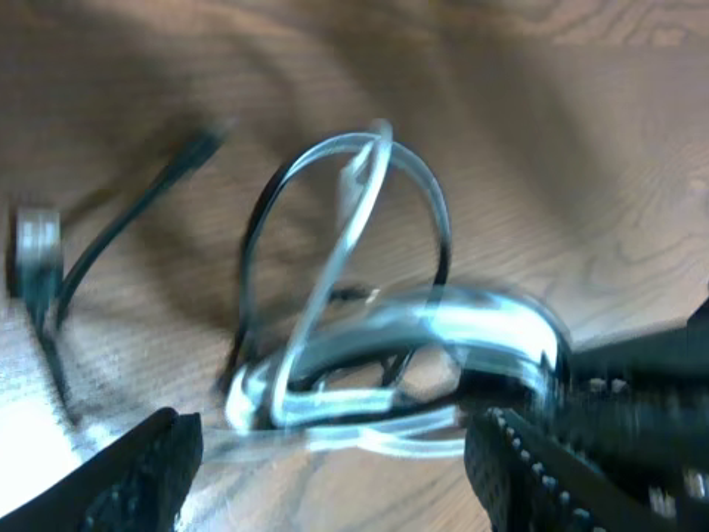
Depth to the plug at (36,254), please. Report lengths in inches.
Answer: 6.0 inches or so.
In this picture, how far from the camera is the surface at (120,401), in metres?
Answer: I'd estimate 0.171 metres.
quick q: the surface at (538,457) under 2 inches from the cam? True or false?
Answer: False.
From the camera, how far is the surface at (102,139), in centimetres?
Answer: Approximately 16.4 centimetres.
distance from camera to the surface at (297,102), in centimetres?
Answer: Roughly 21.8 centimetres.
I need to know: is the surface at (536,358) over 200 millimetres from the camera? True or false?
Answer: False.
